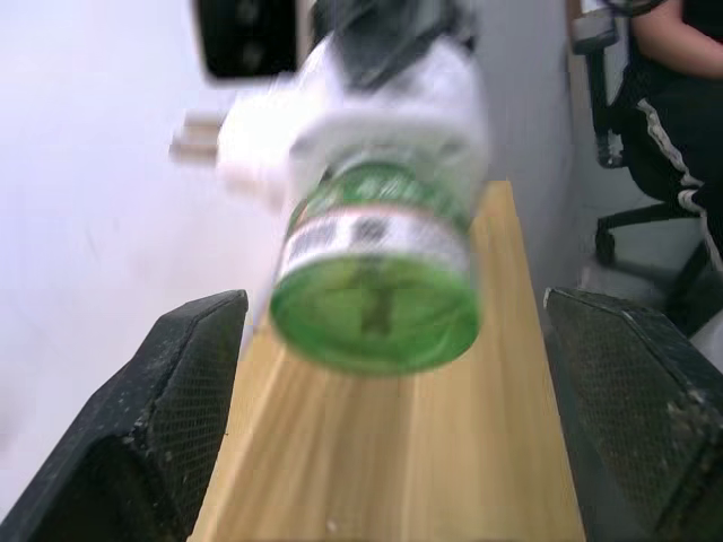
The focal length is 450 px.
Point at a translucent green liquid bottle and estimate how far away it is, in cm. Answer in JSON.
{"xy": [398, 234], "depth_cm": 9.0}
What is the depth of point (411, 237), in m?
0.090
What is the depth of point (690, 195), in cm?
92.3
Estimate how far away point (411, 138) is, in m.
0.109
